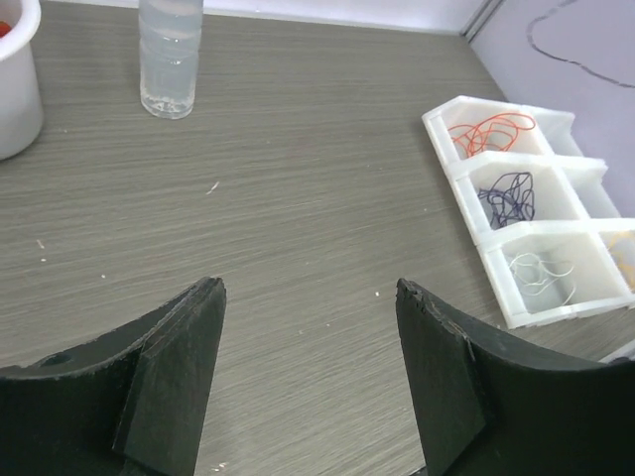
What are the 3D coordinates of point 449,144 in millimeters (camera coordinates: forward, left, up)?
(605, -205, 150)

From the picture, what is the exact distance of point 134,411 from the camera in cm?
7.5

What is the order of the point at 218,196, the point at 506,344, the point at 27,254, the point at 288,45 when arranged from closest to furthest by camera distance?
the point at 506,344
the point at 27,254
the point at 218,196
the point at 288,45

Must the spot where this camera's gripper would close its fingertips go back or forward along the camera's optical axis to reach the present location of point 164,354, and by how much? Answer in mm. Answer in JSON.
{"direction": "back", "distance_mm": 61}

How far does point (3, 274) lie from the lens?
1.156 feet

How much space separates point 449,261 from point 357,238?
14.4 cm

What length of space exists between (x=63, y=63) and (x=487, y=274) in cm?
61.3

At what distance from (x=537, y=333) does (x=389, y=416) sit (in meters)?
0.27

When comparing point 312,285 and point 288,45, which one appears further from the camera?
point 288,45

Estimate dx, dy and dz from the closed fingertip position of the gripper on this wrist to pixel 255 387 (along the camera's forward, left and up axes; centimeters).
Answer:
(23.4, 5.9, -12.7)

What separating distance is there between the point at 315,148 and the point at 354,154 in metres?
0.06

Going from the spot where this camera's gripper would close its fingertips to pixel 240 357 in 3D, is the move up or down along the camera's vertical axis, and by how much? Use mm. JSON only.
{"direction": "down", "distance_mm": 100}

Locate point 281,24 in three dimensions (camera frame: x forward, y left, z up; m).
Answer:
(0.670, 0.065, 0.374)

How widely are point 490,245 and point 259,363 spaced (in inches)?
13.66

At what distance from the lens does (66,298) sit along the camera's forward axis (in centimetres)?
36.1

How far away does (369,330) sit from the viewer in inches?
17.95

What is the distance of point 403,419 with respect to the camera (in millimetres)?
420

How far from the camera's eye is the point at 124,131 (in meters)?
0.46

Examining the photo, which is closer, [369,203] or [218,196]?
[218,196]

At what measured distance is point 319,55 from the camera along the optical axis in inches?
26.23

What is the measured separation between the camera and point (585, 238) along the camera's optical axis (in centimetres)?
56.9

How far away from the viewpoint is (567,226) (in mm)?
553

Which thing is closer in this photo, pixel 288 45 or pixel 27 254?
pixel 27 254

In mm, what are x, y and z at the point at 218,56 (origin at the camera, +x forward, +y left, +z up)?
(580, 150, 276)

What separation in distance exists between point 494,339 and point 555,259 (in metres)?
0.62

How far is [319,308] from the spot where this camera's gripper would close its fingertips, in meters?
0.30

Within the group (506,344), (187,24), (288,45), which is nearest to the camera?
(506,344)
